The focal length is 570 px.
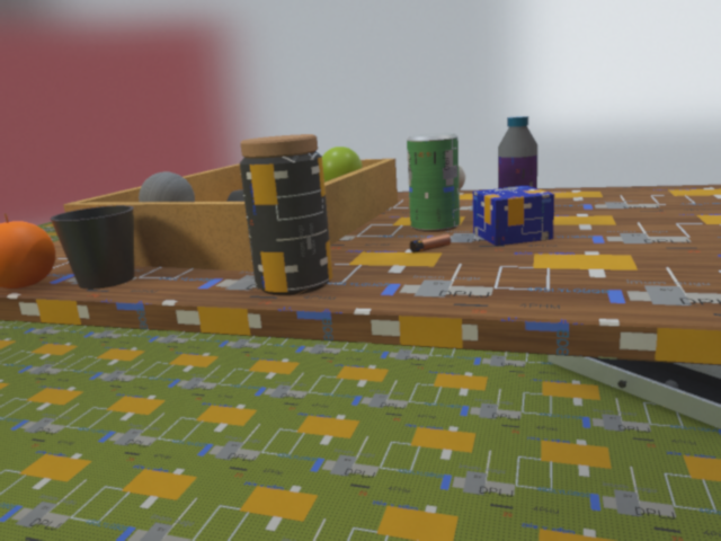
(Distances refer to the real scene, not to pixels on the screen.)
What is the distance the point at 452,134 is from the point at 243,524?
3.889ft

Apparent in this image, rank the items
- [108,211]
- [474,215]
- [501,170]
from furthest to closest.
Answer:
[501,170], [474,215], [108,211]

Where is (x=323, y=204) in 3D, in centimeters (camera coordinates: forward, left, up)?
(53.9, 3.4, 6.2)

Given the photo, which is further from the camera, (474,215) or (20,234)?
(474,215)

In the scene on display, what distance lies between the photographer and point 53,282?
2.121ft

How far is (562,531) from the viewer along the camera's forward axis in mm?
1370

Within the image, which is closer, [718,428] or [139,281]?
[139,281]

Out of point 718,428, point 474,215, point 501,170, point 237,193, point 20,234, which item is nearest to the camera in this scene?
point 20,234

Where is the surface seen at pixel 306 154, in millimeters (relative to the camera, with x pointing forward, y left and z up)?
(515, 48, 104)

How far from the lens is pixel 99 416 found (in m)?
2.06

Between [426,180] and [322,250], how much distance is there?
0.785 feet

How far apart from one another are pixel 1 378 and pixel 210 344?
0.86 metres

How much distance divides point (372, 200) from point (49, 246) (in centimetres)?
43.0

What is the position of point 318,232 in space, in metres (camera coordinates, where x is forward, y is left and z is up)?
(0.534, 0.039, 0.035)

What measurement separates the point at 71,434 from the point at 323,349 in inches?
39.26

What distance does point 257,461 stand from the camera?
1.73 m

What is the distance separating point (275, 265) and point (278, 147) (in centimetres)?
10.7

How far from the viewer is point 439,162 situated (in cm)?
71.8

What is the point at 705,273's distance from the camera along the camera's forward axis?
519mm

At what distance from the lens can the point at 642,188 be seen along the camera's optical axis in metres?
0.94

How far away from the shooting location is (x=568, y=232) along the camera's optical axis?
695mm

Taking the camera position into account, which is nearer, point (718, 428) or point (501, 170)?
point (501, 170)

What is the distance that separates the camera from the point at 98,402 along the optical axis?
215.6 centimetres
